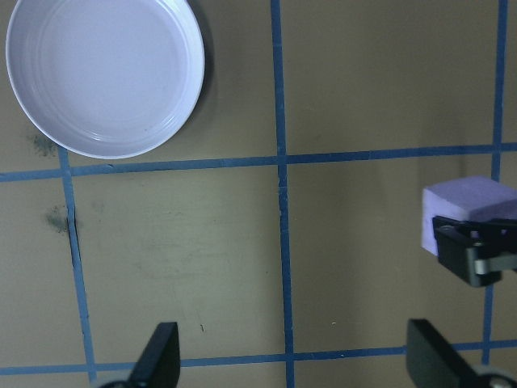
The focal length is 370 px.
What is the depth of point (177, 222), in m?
0.43
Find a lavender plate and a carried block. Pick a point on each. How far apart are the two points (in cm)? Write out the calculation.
Lavender plate: at (106, 74), depth ~ 39.7 cm
Carried block: at (468, 212), depth ~ 30.4 cm
Offset in the image plane ~ 36.3 cm
Depth offset = 39.7 - 30.4 = 9.3 cm
Distance = sqrt(offset in the image plane**2 + depth offset**2) = sqrt(36.3**2 + 9.3**2) = 37.5 cm
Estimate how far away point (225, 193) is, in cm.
42.2
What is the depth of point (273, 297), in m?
0.44
